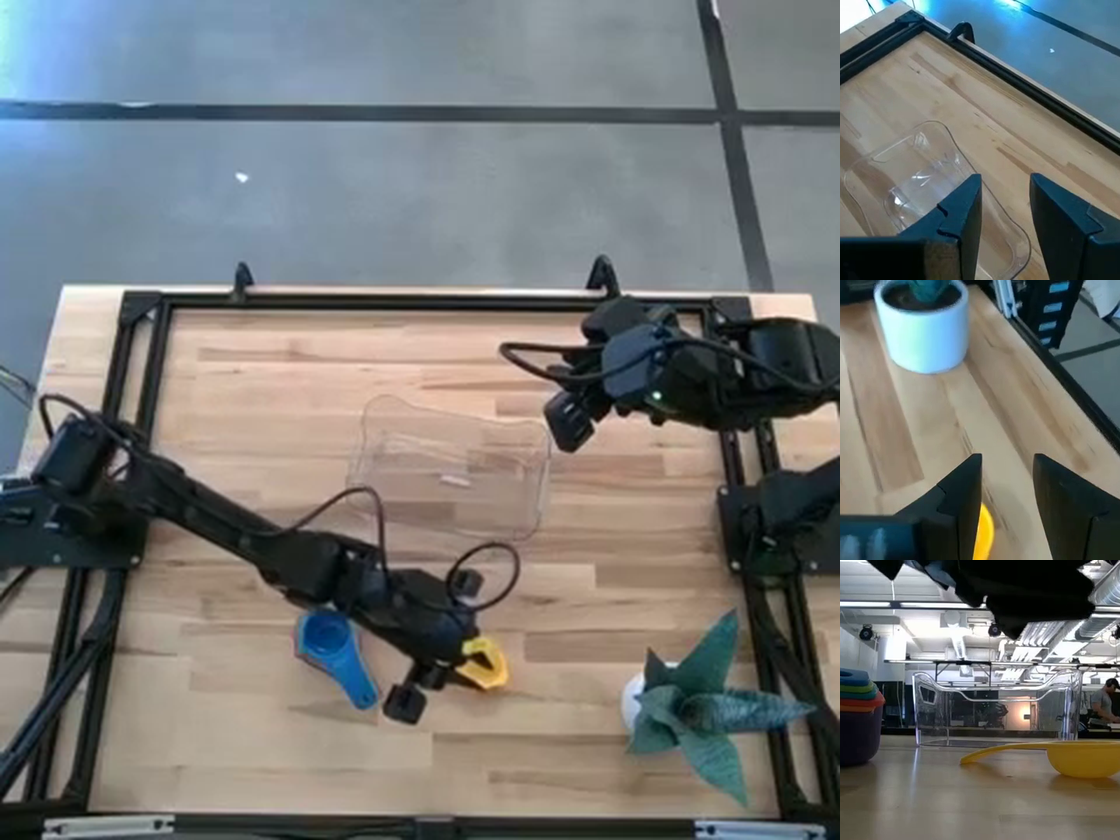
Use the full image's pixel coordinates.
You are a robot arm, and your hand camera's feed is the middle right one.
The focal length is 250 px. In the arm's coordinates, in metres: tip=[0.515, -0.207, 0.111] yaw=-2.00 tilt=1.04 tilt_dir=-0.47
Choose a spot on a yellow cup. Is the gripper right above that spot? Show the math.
Yellow cup: pixel (985, 533)
Going straight down, the gripper lands at: (993, 537)
Error right in the image ≈ -0.006 m
Error up in the image ≈ 0.002 m
Image right, in the arm's axes = (cos(yaw), sin(yaw)) = (cos(-2.00), sin(-2.00)) = (-0.416, -0.909)
Image up, in the arm's axes = (-sin(yaw), cos(yaw)) = (0.909, -0.416)
Move = error right * image right + error up * image up = -0.006 * (-0.416, -0.909) + 0.002 * (0.909, -0.416) = (0.004, 0.005) m
New position = tip + move = (0.515, -0.207) + (0.004, 0.005) = (0.519, -0.202) m
Length of the move = sqrt(0.004^2 + 0.005^2) = 0.006 m
Lined up (within 0.02 m)? 0.006 < 0.02, so yes
